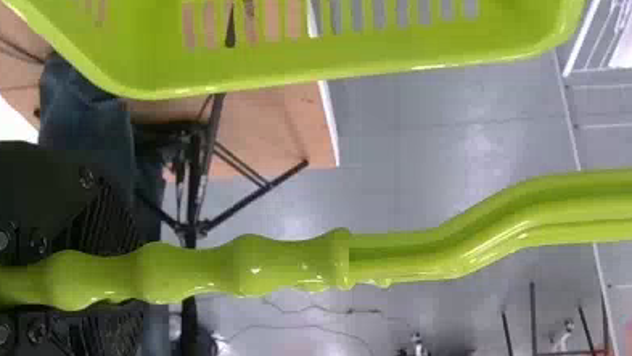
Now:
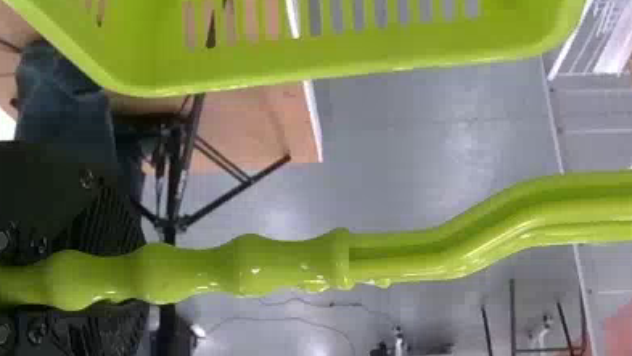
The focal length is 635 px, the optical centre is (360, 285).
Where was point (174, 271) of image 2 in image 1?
moved
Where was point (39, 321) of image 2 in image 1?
on the gripper
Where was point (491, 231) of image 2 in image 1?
moved
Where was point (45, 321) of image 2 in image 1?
on the gripper
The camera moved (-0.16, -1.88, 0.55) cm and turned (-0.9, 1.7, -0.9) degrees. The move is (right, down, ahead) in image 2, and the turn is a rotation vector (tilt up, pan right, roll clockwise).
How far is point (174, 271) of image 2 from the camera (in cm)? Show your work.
Same point in image 1: it moved, so can't triangulate
Depth by eye ≈ 16.4 cm
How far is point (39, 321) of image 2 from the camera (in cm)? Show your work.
Same point in image 1: it moves with the camera, so can't triangulate
Depth by eye ≈ 16.1 cm
